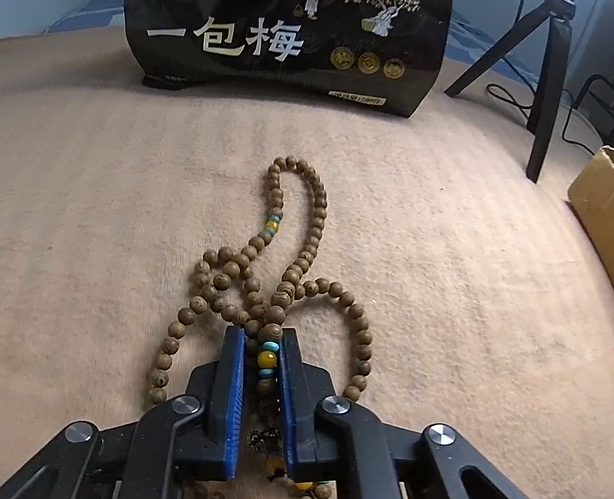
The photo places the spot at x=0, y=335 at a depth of 0.100 m.
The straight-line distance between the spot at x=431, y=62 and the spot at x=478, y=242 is 0.138 m.
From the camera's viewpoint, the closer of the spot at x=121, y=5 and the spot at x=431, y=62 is the spot at x=431, y=62.
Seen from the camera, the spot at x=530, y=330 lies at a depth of 0.160 m.
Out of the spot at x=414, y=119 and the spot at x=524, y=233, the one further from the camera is the spot at x=414, y=119.
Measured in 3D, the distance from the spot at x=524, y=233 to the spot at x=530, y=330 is 0.078 m.
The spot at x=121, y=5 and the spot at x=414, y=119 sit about 0.524 m from each other.
